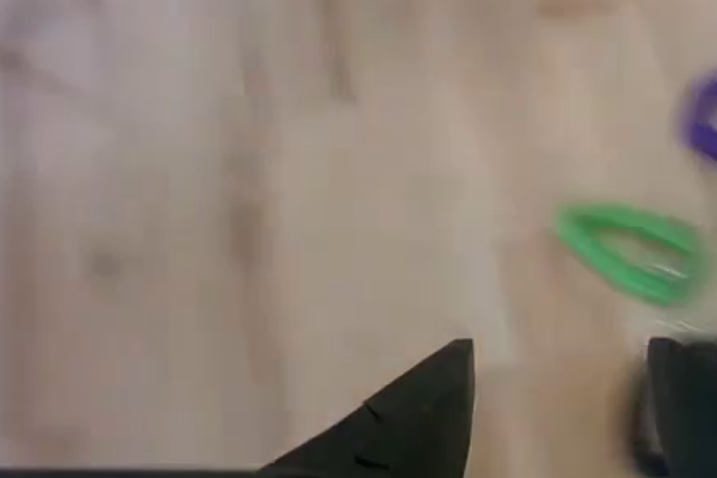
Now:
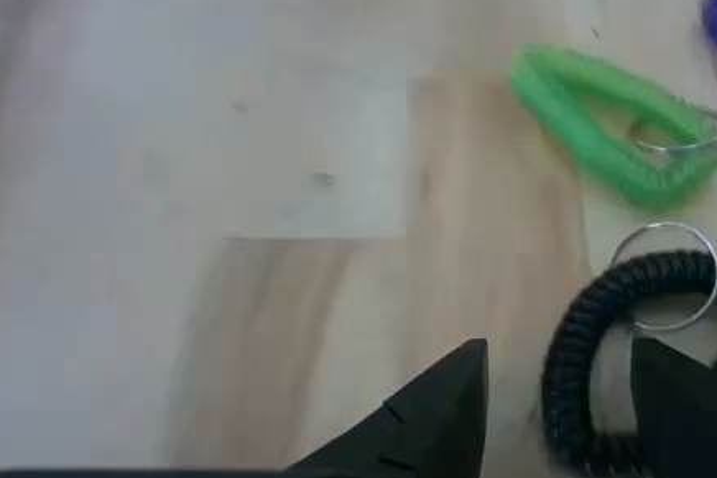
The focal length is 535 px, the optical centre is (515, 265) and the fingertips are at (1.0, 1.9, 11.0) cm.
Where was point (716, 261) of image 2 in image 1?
out of view
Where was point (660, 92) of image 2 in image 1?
[660, 220]
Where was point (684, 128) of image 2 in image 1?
[684, 247]
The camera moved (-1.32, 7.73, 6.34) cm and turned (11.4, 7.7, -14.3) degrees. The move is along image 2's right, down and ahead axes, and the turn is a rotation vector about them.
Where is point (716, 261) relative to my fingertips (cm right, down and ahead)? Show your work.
In image 1: out of view, so can't triangulate
Depth by eye ≈ 12.0 cm
Right of the camera = (x - centre x) · depth / focal length = (716 - 515) · 12.0 / 535 = 4.5 cm
Down from the camera = (y - centre y) · depth / focal length = (261 - 265) · 12.0 / 535 = -0.1 cm
From the fingertips = (right, down, depth) - fingertips = (4.5, -0.1, 12.0) - (1.0, 1.9, 11.0) = (3.5, -2.0, 1.0) cm
Between the fingers? no
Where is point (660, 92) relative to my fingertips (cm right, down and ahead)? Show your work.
In image 1: (660, 220)
Lens distortion: small
With the camera's turn undone = (660, 220) rotated by (-11.4, -7.7, 14.3) degrees = (580, 353)
Disparity in y = 353 - 92 = 261 px
Pixels from centre = 353 - 265 = 88 px
Depth = (focal length · move down - pixels from centre · move ahead) / disparity = (535 · 7.73 - 88 · 6.34) / 261 = (4135.55 - 557.92) / 261 = 3577.63 / 261 = 13.7 cm
Right of the camera = (x - centre x) · depth / focal length = (660 - 515) · 13.7 / 535 = 3.7 cm
Down from the camera = (y - centre y) · depth / focal length = (92 - 265) · 13.7 / 535 = -4.4 cm
From the fingertips = (right, down, depth) - fingertips = (3.7, -4.4, 13.7) - (1.0, 1.9, 11.0) = (2.7, -6.3, 2.7) cm
Between the fingers? no
